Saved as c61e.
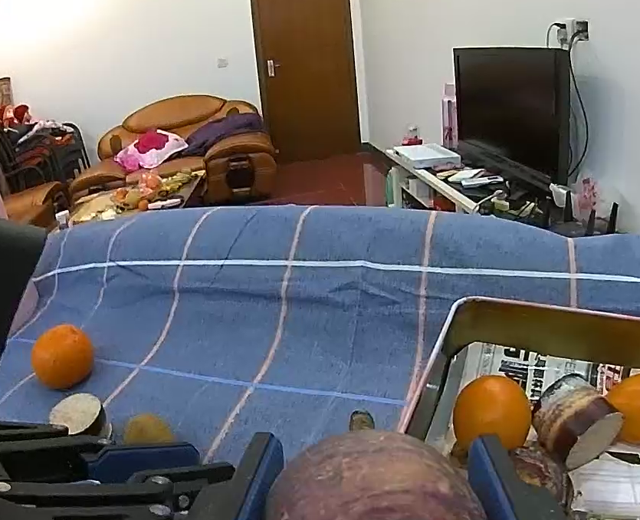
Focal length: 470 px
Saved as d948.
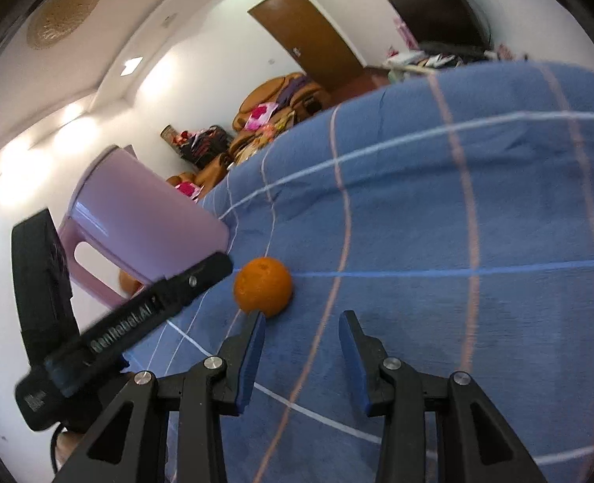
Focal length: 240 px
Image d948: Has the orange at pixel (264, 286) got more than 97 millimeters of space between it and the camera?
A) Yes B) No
A
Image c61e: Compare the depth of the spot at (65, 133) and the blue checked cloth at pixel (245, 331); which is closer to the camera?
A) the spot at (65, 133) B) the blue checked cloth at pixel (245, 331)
B
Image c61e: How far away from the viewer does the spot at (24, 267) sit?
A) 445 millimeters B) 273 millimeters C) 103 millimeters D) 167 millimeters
C
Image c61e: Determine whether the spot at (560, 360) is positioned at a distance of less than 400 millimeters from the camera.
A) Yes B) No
A
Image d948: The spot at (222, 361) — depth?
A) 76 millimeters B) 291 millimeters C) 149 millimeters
A
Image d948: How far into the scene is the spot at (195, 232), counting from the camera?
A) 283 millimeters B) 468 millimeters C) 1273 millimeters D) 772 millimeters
A
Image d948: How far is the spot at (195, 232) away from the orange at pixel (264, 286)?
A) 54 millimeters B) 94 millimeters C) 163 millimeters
C
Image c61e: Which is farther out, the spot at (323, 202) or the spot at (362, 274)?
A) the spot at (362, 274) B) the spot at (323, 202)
B
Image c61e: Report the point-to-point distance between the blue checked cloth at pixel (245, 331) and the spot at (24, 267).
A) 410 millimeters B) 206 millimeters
B
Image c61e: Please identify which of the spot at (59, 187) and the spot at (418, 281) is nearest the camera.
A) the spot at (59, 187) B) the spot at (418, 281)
B
